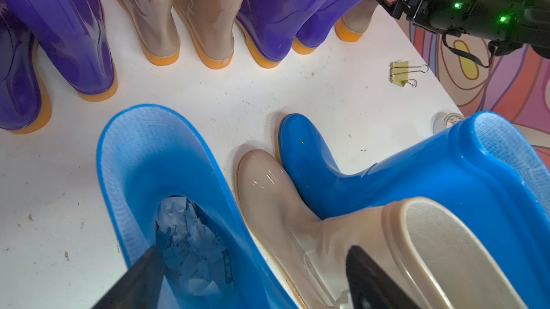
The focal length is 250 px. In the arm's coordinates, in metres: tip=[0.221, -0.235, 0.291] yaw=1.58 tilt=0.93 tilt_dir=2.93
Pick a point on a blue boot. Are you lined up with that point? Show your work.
Blue boot: at (477, 167)
Spot straight below the gripper: (205, 250)
Error right in the picture ≈ 0.164 m
Error up in the picture ≈ 0.049 m
Picture right, in the arm's axes = (cos(yaw), sin(yaw)) = (cos(1.58), sin(1.58)) = (-0.009, 1.000)
Picture up, in the arm's axes = (-sin(yaw), cos(yaw)) = (-1.000, -0.009)
Move = error right × picture right + error up × picture up = 0.164 × (-0.009, 1.000) + 0.049 × (-1.000, -0.009) = (-0.050, 0.164) m
Target = tip + move = (0.221, -0.235) + (-0.050, 0.164) = (0.171, -0.071) m
Distance to move = √((-0.050)² + 0.164²) = 0.171 m
Lined up (within 0.02 m)? 0.171 ≥ 0.02, so no
